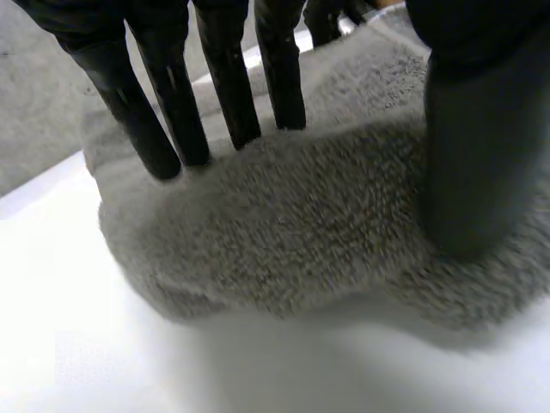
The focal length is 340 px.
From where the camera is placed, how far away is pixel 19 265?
0.267 metres

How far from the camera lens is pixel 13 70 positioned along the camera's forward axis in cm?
50.6

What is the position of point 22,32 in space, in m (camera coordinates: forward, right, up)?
(0.509, -0.385, 0.269)

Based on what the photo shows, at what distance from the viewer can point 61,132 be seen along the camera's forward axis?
0.562 meters

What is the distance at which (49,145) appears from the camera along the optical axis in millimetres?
551

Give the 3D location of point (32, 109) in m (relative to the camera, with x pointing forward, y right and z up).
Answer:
(0.529, -0.386, 0.158)

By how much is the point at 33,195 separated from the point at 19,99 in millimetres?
183

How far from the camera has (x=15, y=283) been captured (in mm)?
247

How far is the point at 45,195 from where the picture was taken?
16.12 inches

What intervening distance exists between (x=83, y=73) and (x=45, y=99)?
77 mm

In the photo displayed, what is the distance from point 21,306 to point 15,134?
419 millimetres

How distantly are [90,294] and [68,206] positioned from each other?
0.548ft

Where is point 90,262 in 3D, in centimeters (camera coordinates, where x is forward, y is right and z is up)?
(23.9, -13.2, -3.8)

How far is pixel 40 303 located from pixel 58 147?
43.5cm

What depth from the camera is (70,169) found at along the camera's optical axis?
49.2 centimetres

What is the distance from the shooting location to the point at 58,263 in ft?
0.824

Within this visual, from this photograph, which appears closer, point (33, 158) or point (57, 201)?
point (57, 201)

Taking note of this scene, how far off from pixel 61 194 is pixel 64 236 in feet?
0.413

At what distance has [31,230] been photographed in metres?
0.317
